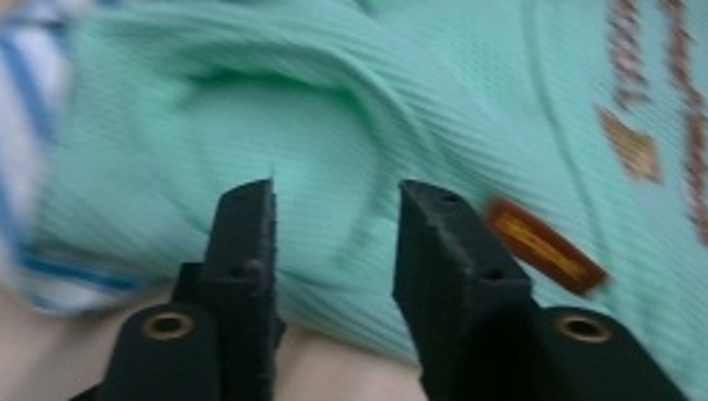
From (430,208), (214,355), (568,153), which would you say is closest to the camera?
(214,355)

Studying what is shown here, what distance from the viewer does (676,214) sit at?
0.580 feet

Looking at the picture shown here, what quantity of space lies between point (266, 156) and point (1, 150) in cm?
6.0

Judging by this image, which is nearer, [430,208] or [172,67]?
[430,208]

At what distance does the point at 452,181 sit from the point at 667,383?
0.085m

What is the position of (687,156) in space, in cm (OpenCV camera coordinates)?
(9.6, -1.3, 18.6)

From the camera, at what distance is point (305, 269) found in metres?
0.132

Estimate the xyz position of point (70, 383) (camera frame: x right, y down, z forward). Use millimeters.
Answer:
(-62, 40, 125)

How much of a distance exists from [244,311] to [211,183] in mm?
59

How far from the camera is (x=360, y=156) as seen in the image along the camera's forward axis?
149 millimetres

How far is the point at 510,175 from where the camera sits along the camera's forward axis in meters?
0.146

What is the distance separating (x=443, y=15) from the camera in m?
0.178

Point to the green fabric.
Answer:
[471,70]

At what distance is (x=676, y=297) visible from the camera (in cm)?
16.5

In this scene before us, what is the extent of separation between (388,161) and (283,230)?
1.25 inches

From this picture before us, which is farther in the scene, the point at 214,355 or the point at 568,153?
the point at 568,153

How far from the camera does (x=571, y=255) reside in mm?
140

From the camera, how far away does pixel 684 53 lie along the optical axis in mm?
201
